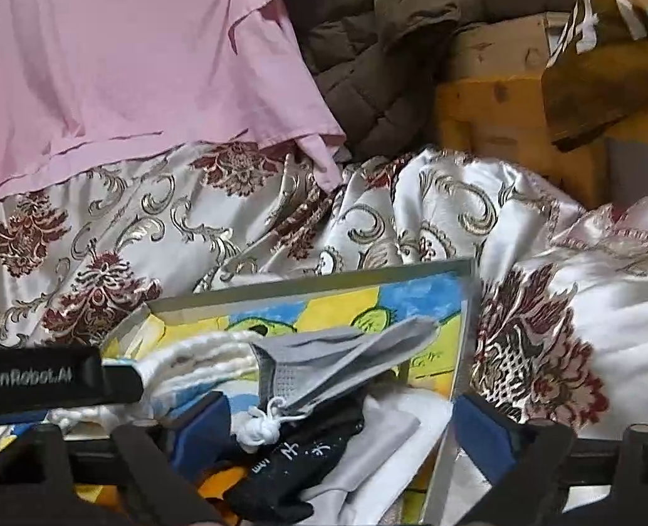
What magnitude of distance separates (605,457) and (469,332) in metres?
0.219

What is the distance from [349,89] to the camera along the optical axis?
2.245 feet

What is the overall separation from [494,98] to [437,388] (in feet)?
1.244

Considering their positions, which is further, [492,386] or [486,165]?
[486,165]

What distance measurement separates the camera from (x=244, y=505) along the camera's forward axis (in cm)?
15.5

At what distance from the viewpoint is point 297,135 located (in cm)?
70.2

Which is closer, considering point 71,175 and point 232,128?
point 71,175

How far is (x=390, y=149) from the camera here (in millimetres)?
702

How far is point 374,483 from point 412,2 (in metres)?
0.545

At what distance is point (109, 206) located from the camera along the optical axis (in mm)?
648

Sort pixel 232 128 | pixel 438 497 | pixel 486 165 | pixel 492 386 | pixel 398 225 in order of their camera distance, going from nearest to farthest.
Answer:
1. pixel 438 497
2. pixel 492 386
3. pixel 486 165
4. pixel 398 225
5. pixel 232 128

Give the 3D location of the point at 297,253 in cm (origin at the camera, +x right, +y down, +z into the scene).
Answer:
(-3.5, -1.3, 62.5)

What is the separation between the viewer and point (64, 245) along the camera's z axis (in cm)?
61.2

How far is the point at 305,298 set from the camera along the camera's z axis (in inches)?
15.79

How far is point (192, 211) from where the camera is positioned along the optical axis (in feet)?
1.996

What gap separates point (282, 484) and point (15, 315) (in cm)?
52.4

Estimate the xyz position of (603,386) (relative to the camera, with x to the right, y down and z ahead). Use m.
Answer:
(0.135, 0.058, 0.189)

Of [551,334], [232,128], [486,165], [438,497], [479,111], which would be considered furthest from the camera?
[232,128]

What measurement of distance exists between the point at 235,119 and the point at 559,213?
2.359ft

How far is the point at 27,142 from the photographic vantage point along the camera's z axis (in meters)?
0.898

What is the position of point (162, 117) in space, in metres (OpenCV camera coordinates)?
(-0.339, -0.307, 0.900)

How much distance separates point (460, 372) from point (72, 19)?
1083 mm
